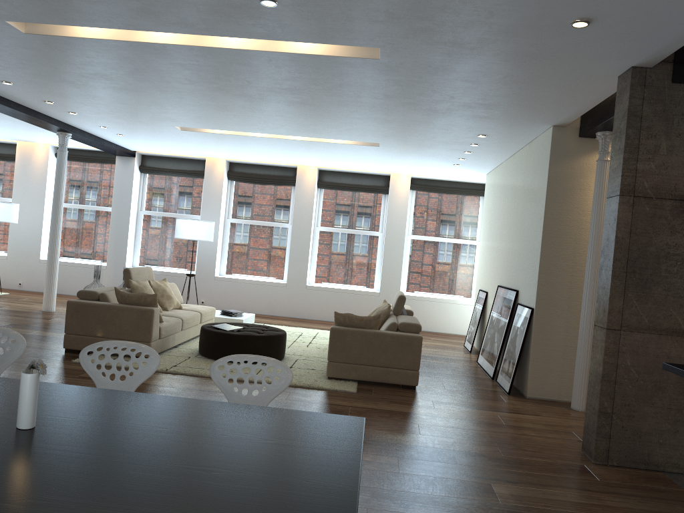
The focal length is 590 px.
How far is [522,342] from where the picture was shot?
6.58 m

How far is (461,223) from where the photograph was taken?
11.9m

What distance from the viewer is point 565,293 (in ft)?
21.2

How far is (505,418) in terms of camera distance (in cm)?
555

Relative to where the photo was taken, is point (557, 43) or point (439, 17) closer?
point (439, 17)

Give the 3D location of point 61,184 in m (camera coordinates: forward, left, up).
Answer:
(9.54, 4.52, 1.16)

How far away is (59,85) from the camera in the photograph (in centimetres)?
677

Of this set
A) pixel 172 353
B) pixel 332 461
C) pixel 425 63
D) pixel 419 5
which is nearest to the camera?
pixel 332 461

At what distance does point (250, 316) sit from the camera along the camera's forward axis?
9.88m

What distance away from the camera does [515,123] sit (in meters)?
6.55

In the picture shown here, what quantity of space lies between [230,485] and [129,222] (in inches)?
434

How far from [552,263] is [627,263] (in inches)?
80.6

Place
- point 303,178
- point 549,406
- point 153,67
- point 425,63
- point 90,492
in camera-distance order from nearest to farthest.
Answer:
point 90,492 → point 425,63 → point 153,67 → point 549,406 → point 303,178

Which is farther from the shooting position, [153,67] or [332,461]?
[153,67]

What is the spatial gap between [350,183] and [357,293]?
2.22 metres

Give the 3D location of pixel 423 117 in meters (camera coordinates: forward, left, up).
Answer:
(6.65, -0.91, 1.56)

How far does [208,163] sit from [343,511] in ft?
35.6

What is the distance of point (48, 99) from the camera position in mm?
7595

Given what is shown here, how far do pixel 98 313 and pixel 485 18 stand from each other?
198 inches

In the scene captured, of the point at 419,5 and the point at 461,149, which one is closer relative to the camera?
the point at 419,5

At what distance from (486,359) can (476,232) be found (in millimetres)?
4364

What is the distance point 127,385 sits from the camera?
3.07m

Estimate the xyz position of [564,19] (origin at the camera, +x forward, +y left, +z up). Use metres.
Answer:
(3.71, -1.39, 1.49)
